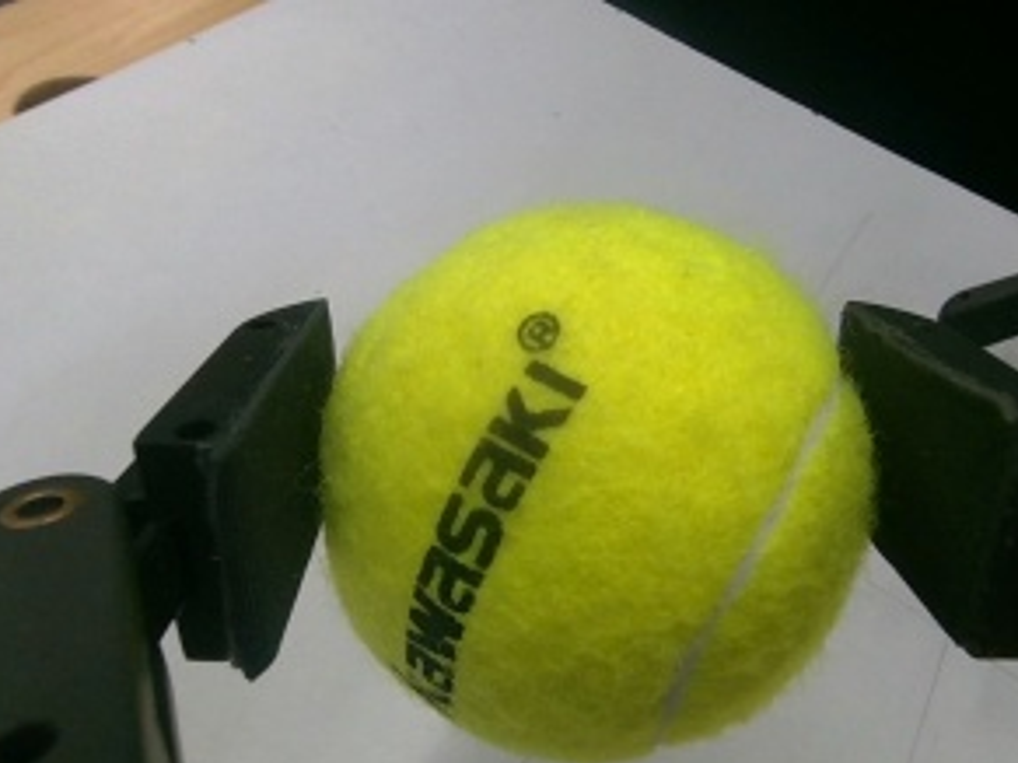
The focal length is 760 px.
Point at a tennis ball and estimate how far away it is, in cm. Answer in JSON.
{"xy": [599, 474], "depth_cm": 6.1}
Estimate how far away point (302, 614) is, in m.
0.211
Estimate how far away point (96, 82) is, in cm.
32.1
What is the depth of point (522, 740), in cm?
7.2
